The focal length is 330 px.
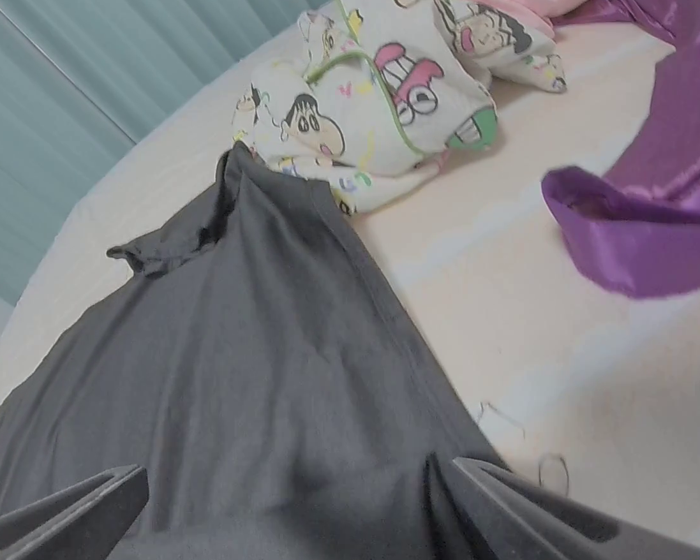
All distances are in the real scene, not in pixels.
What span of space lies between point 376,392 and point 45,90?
1883mm

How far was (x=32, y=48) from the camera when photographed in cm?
85.6

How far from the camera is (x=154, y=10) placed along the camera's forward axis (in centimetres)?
98.2

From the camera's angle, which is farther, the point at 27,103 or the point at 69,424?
the point at 27,103

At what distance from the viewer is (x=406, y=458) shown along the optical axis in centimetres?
10.7

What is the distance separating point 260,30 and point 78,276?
129.5cm

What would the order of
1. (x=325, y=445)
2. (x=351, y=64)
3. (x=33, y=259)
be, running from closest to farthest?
(x=325, y=445) < (x=351, y=64) < (x=33, y=259)

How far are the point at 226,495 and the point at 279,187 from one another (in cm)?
16.6

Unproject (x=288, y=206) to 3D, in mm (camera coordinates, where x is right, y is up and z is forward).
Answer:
(-35, 44, 192)

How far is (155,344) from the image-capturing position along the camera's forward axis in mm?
213

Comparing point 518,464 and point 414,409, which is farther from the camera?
point 414,409

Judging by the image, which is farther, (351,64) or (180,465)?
(351,64)

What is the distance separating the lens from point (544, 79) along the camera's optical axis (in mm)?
186

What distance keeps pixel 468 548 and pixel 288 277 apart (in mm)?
151

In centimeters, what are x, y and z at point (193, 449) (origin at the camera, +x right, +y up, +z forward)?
(-7.8, -8.7, 14.3)

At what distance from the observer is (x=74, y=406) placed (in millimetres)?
213

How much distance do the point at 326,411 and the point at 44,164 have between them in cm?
202.3

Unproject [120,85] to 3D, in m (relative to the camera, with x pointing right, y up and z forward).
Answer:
(-0.978, 0.901, 1.140)

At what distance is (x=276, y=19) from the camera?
117.5 cm

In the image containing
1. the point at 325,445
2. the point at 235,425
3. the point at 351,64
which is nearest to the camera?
the point at 325,445

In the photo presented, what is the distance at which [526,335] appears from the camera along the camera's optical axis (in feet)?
0.40

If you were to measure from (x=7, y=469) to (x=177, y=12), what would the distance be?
158.0cm

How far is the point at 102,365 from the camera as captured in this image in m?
0.23
